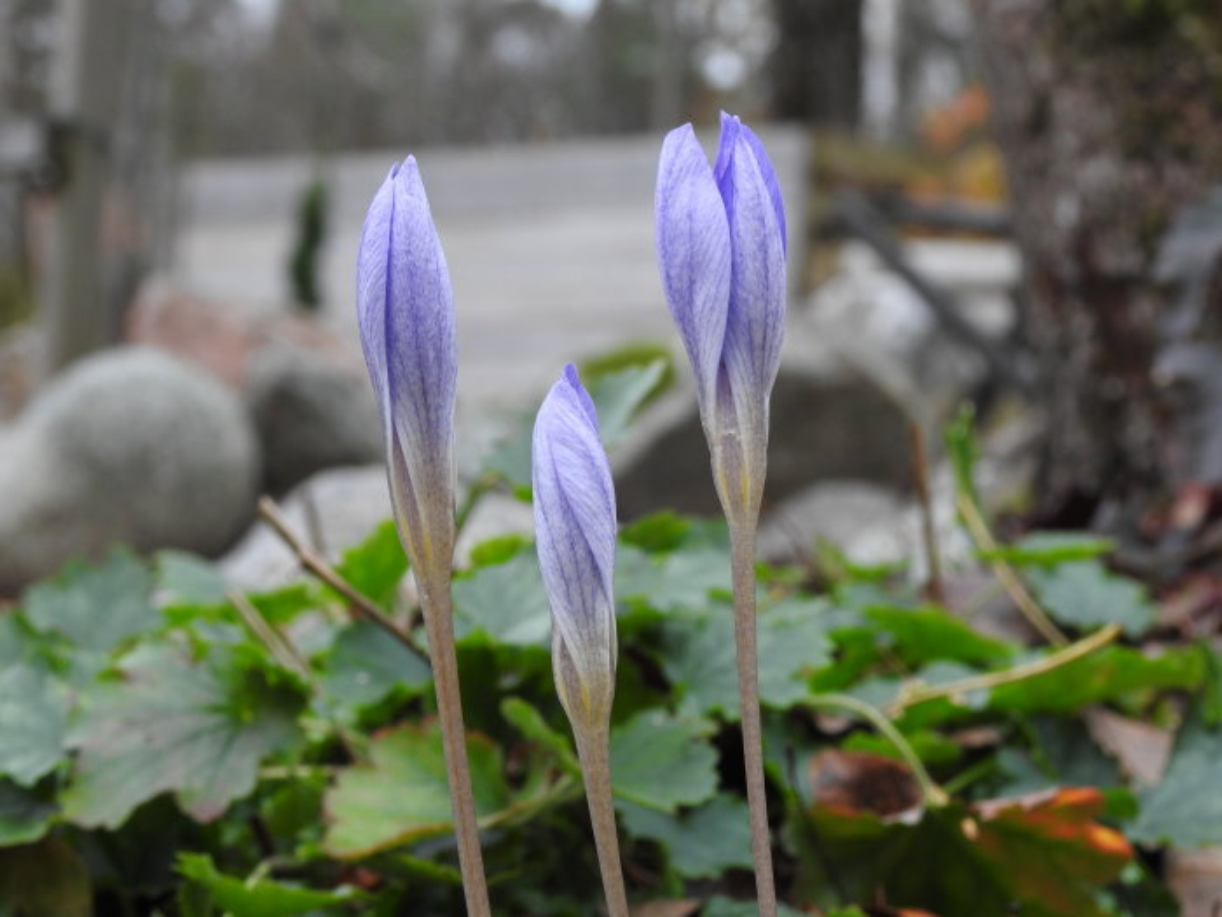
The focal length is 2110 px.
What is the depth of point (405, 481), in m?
0.317
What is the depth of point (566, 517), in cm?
31.1
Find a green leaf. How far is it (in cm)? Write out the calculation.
Location: (175, 736)
Opposite edges: (61, 795), (297, 694)
Size in pixels = √((297 − 61)² + (795 − 694)²) = 257 px
True size ≈ 5.0 cm
Depth = focal length × true size ÷ size in pixels = 2110 × 5.0 ÷ 257 = 41.1 cm
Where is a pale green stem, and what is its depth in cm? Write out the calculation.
Location: (751, 704)
Opposite edges: (741, 523), (765, 914)
Size in pixels = √((765 − 741)² + (914 − 523)²) = 392 px
True size ≈ 5.8 cm
Depth = focal length × true size ÷ size in pixels = 2110 × 5.8 ÷ 392 = 31.2 cm
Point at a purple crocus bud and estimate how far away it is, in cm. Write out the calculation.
Location: (412, 362)
Opposite edges: (395, 166), (430, 586)
Size in pixels = √((430 − 395)² + (586 − 166)²) = 421 px
True size ≈ 6.2 cm
Depth = focal length × true size ÷ size in pixels = 2110 × 6.2 ÷ 421 = 31.1 cm
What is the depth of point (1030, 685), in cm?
45.8
